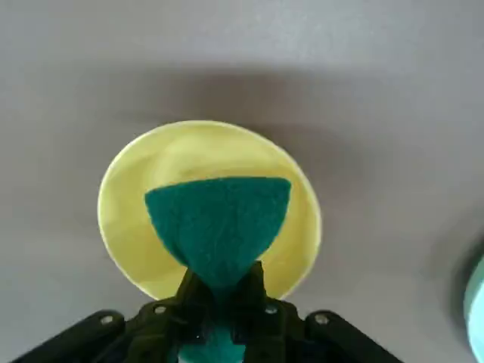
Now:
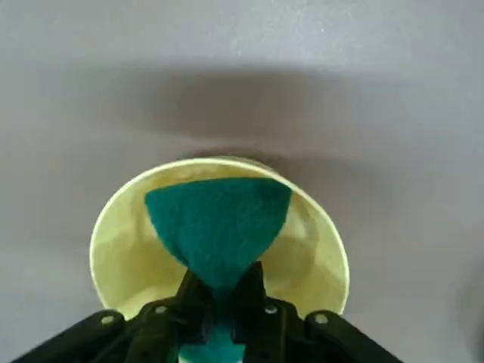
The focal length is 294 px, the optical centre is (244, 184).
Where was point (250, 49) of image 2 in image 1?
[244, 32]
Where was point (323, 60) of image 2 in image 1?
[307, 41]
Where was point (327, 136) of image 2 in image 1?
[312, 109]
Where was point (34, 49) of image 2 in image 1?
[53, 34]
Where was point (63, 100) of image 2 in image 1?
[79, 80]
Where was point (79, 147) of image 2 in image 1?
[92, 123]
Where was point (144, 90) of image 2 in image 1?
[151, 70]
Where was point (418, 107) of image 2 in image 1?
[391, 82]
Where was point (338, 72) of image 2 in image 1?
[320, 51]
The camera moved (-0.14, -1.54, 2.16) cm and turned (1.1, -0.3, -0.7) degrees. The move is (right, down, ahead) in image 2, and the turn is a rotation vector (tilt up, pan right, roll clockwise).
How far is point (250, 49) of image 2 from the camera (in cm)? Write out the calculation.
Same point in image 1: (244, 32)
Lens distortion: small
Corrected for the turn = (244, 32) rotated by (-1.1, 0.3, 0.7) degrees = (247, 39)
Shift in y = 39 - 49 = -10 px
Pixels from centre = 39 - 184 = -145 px
Depth = (focal length × move down - pixels from centre × move ahead) / shift = (294 × (-1.54) - (-145) × 2.16) / (-10) = (-452.76 - (-313.2)) / (-10) = -139.56 / (-10) = 14.0 cm
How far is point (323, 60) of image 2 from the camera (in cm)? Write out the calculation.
Same point in image 1: (307, 41)
Lens distortion: small
Corrected for the turn = (307, 41) rotated by (-1.1, 0.3, 0.7) degrees = (310, 49)
Shift in x = 310 - 323 = -13 px
Pixels from centre = 310 - 244 = 66 px
Depth = (focal length × move right - pixels from centre × move ahead) / shift = (294 × (-0.14) - 66 × 2.16) / (-13) = (-41.16 - 142.56) / (-13) = -183.72 / (-13) = 14.1 cm
